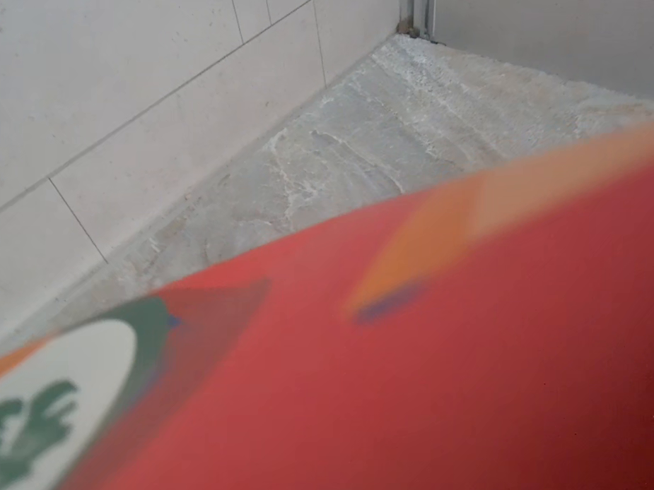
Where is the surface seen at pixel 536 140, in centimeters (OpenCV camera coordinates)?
(17.9, -8.1, 42.5)

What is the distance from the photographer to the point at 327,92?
517 mm

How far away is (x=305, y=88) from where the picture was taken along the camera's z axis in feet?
1.754

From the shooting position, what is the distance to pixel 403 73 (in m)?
0.521

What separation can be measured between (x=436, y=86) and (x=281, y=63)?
0.513ft

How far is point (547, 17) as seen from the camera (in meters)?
0.542

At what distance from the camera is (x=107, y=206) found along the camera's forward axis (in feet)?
1.376

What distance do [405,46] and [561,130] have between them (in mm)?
204

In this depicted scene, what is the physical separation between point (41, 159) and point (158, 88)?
0.107 metres

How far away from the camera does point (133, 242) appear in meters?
0.399

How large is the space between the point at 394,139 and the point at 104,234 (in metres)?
0.269

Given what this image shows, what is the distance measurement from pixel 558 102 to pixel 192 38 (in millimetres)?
328

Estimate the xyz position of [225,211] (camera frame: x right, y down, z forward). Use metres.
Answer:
(-0.088, -0.024, 0.412)

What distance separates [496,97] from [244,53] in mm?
240

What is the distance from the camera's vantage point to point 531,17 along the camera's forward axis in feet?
1.811

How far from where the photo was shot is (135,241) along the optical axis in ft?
1.313

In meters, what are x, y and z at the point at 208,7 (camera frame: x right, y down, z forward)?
(-0.100, -0.181, 0.425)

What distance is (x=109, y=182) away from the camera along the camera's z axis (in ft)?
1.359
